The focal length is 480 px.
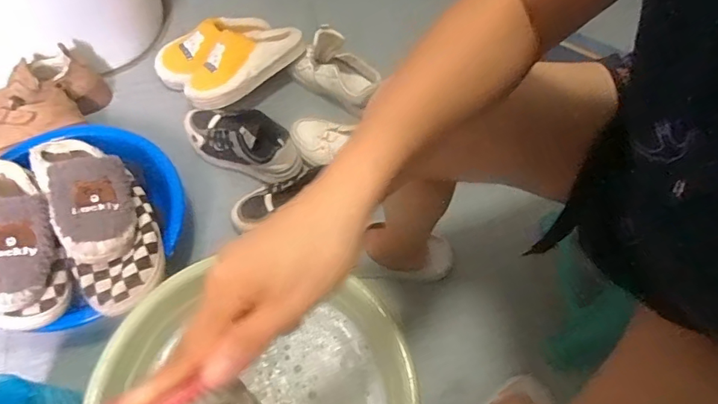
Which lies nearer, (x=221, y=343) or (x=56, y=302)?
(x=221, y=343)

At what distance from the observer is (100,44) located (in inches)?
40.81

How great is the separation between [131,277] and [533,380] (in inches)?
24.20

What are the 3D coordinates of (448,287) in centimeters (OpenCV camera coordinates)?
(15.2, 14.6, 82.1)

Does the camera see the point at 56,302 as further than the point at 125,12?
No

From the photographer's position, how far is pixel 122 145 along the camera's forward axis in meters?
0.815

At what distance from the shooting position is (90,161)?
696 mm

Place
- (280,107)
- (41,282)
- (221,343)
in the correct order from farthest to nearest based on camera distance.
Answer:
(280,107) → (41,282) → (221,343)

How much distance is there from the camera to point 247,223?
0.834 meters

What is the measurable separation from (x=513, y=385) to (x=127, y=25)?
103.9 centimetres

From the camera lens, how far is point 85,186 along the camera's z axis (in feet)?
2.248

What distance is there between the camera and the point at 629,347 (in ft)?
1.527

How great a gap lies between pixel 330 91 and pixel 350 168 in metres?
0.693

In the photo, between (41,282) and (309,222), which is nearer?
(309,222)

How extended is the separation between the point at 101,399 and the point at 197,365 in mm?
422

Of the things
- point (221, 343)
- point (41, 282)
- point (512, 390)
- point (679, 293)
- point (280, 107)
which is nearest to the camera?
point (221, 343)

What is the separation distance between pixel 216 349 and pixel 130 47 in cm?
104.1

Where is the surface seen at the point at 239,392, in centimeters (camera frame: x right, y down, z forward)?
(-6.7, 10.7, 27.2)

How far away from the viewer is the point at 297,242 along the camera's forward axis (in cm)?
26.1

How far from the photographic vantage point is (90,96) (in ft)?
3.079

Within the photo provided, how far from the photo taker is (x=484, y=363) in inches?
30.35

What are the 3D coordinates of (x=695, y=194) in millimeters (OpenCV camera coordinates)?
(323, -7, 459)

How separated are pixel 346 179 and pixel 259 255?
0.208 ft
